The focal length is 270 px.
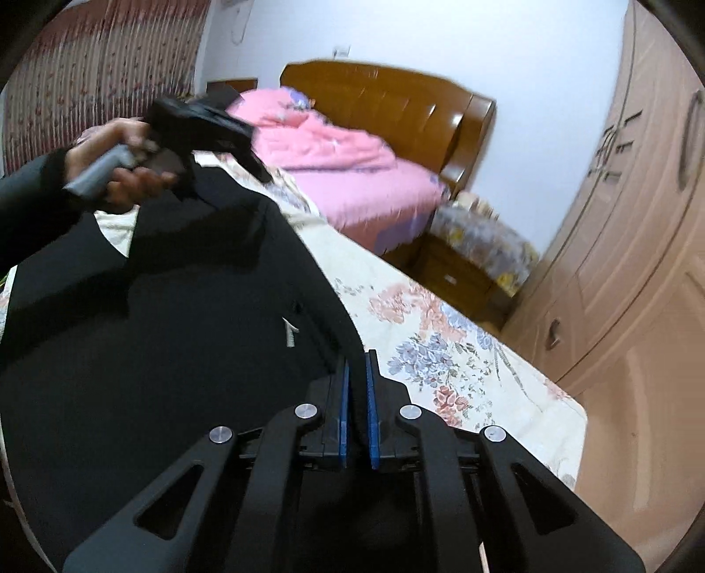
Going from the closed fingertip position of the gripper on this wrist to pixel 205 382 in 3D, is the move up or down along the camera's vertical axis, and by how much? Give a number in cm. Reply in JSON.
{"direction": "down", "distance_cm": 3.3}

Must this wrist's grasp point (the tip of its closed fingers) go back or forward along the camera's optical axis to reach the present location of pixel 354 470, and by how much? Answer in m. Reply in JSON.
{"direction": "forward", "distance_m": 0.031}

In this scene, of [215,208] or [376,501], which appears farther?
[215,208]

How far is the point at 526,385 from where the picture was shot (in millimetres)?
269

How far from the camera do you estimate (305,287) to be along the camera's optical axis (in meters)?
0.291

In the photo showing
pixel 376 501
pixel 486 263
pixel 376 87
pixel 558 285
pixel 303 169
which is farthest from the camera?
pixel 376 87

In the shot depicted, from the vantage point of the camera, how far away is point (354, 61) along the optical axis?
1457 millimetres

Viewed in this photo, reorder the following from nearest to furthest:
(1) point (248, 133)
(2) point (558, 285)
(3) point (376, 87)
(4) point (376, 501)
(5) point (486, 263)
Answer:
1. (4) point (376, 501)
2. (1) point (248, 133)
3. (2) point (558, 285)
4. (5) point (486, 263)
5. (3) point (376, 87)

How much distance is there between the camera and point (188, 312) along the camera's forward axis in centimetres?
22.1

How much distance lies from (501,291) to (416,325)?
1.349 m

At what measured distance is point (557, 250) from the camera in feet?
3.179

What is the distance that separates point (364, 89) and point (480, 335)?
5.876 feet

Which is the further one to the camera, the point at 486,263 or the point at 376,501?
the point at 486,263

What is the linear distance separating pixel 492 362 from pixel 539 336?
548 mm

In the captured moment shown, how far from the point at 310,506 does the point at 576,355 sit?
0.523m

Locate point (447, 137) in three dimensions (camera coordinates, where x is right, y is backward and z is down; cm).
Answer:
(50.7, -126.1, -85.2)

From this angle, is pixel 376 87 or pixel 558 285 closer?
pixel 558 285

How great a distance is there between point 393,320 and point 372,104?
1.663 metres

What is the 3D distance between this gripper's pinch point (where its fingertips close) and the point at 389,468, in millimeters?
64

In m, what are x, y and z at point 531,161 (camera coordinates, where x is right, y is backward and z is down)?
(0.975, -1.139, -0.726)

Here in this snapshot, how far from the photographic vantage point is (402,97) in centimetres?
132.5

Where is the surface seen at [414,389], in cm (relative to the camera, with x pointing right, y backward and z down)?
(5.7, -24.6, 9.3)

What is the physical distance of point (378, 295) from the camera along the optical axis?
0.334 m

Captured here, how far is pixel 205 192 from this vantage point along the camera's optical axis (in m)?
0.387

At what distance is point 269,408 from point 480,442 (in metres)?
0.160

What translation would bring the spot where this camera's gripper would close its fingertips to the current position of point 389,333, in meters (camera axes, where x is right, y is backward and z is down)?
(0.036, -0.163, 0.007)

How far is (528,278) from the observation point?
119.0 centimetres
